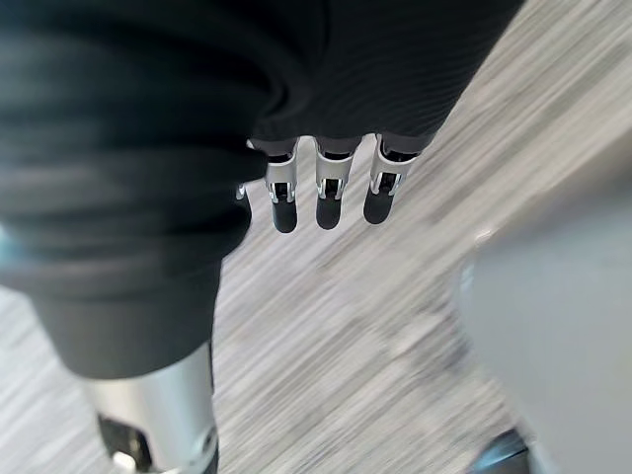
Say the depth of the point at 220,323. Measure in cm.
Somewhere near 61 cm.
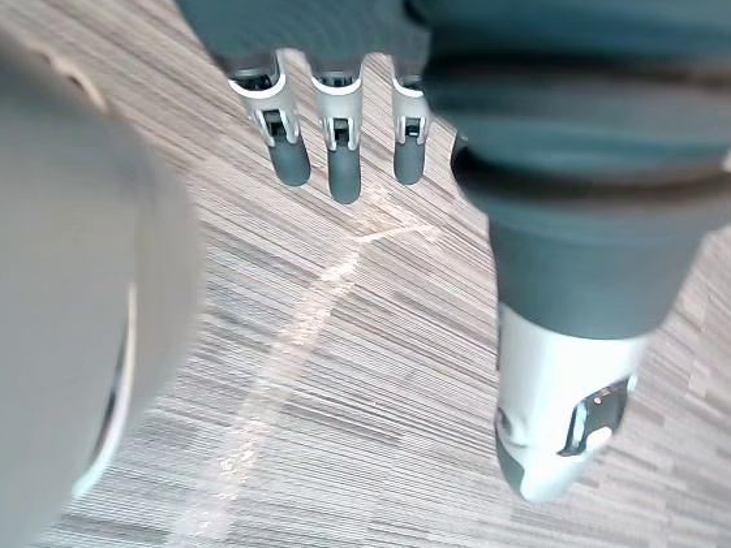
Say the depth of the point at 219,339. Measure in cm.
Somewhere near 47 cm.
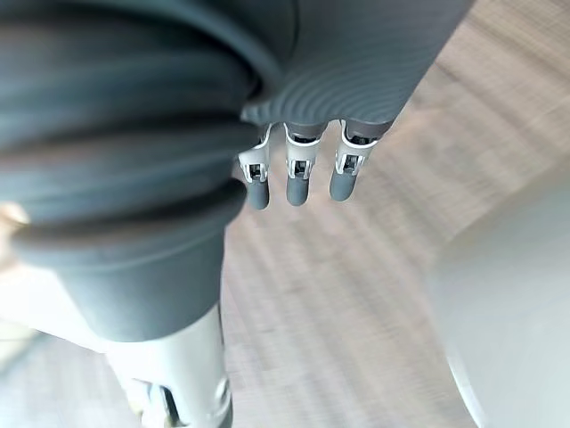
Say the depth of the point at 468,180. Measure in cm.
Somewhere near 54 cm.
